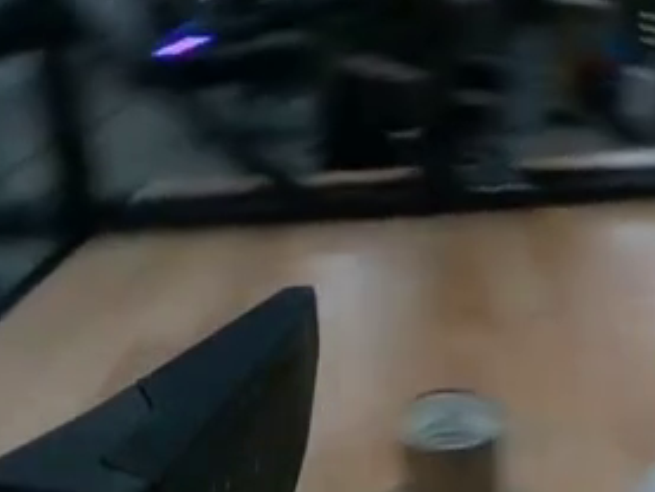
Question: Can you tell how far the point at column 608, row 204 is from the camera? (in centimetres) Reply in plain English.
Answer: Seen from the camera, the point at column 608, row 204 lies at a depth of 68.5 centimetres.

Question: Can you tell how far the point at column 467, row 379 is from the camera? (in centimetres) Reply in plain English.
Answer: Seen from the camera, the point at column 467, row 379 lies at a depth of 46.2 centimetres.

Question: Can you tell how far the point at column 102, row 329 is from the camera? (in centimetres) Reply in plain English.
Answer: Seen from the camera, the point at column 102, row 329 lies at a depth of 64.3 centimetres.

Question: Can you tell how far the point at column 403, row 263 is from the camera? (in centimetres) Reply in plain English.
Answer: Seen from the camera, the point at column 403, row 263 lies at a depth of 64.6 centimetres.

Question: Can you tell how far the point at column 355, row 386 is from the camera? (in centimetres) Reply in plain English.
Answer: Seen from the camera, the point at column 355, row 386 lies at a depth of 48.0 centimetres.

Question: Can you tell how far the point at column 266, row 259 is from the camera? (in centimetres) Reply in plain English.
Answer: Seen from the camera, the point at column 266, row 259 lies at a depth of 72.1 centimetres.

